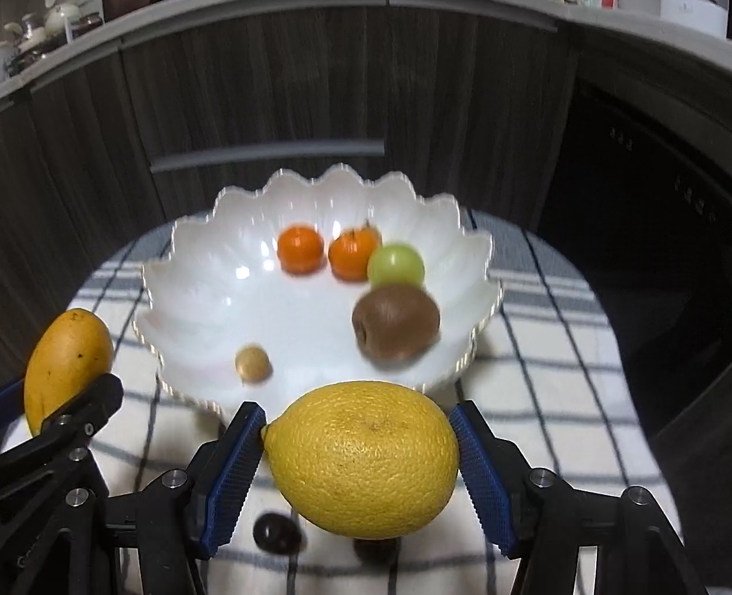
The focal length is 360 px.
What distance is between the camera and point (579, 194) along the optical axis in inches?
24.69

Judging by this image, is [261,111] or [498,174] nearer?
[261,111]

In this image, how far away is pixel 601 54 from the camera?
1.456 feet

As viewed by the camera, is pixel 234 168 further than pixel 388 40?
Yes

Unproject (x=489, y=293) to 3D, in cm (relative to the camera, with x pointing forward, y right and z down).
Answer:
(23.9, 8.5, -0.3)

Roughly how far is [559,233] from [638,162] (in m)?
0.313

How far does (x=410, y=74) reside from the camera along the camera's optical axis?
24.50 inches

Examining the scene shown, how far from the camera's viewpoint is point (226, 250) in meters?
0.330

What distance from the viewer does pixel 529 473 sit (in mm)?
74

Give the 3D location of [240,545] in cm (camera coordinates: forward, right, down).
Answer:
(17.4, -7.7, 15.2)

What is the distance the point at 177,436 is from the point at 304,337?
0.425ft

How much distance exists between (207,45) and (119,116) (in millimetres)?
287

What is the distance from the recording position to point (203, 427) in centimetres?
23.3

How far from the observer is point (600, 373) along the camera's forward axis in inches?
10.36

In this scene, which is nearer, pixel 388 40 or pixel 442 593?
pixel 442 593

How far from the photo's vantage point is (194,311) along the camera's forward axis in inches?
11.16

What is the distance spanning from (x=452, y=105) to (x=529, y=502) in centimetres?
76.5

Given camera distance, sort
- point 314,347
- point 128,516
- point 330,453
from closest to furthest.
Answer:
point 128,516, point 330,453, point 314,347

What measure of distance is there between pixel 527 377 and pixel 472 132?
624mm

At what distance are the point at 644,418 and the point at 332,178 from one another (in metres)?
0.578

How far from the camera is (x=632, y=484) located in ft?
0.615

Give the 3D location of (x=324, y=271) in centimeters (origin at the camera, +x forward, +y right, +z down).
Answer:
(34.1, -4.0, -2.4)

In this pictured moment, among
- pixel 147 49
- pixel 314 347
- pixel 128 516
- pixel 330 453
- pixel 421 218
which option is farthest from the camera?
pixel 147 49
